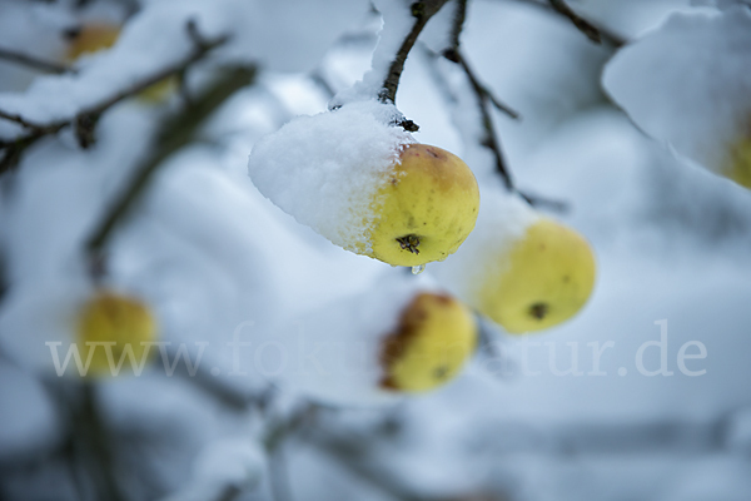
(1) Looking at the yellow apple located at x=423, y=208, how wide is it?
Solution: 6.8 centimeters.
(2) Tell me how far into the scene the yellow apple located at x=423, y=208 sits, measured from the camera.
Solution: 28.6 centimeters.
